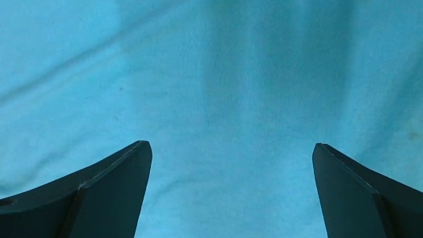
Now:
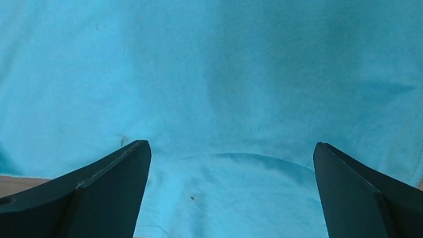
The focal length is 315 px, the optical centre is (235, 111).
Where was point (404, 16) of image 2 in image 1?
out of view
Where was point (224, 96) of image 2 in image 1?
out of view
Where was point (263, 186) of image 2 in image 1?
out of view
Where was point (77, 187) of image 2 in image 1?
on the gripper
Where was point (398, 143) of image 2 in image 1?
out of view
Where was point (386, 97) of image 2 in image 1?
out of view
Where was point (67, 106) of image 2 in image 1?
hidden
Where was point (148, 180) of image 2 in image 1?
out of view
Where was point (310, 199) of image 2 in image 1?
out of view
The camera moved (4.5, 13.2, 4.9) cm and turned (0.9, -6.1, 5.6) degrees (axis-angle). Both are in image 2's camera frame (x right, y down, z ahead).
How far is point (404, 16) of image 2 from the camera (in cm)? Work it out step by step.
Same point in image 1: out of view, so can't triangulate
Depth ≈ 15.5 cm
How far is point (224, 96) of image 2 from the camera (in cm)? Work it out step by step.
Same point in image 1: out of view, so can't triangulate
Depth ≈ 20.7 cm
